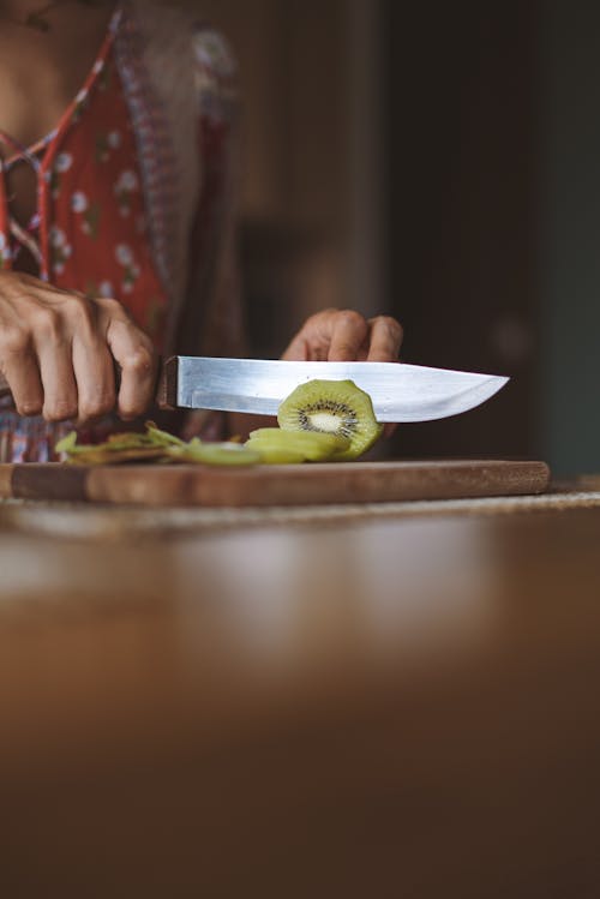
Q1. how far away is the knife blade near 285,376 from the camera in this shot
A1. 0.771 m

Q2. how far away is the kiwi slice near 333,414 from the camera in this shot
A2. 0.735 m

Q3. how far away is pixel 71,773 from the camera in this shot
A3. 0.422 m

